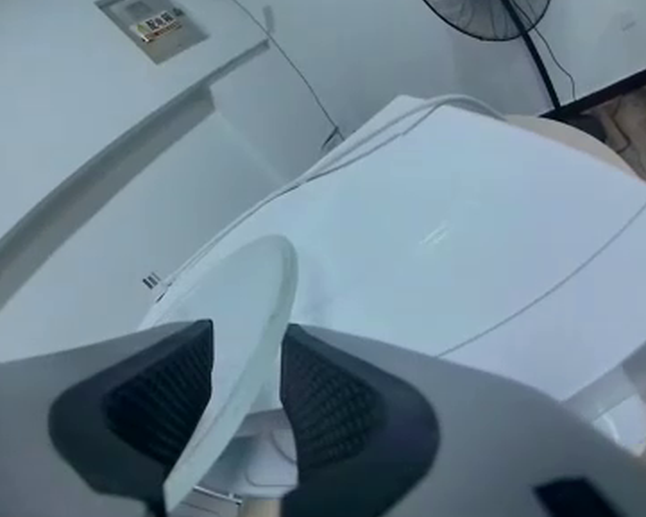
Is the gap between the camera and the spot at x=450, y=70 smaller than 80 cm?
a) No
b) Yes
a
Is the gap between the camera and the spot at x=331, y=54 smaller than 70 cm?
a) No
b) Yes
a
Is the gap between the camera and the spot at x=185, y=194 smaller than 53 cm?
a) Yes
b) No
b
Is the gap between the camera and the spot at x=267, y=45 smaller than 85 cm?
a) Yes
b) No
b
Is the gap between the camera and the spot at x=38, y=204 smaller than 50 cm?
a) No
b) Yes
a
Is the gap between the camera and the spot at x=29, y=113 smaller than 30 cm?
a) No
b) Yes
a
